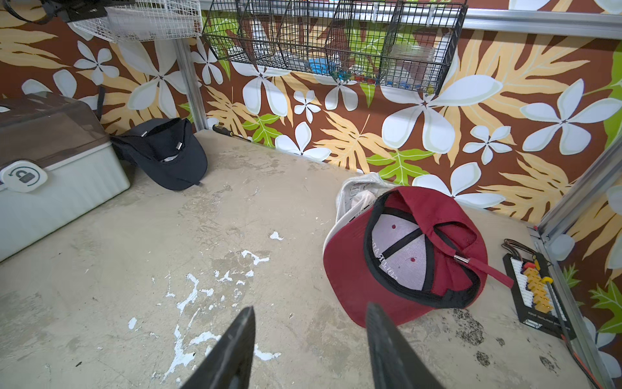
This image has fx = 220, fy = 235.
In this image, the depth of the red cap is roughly 38.0 cm.
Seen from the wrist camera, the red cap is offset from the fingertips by 6.9 cm right.
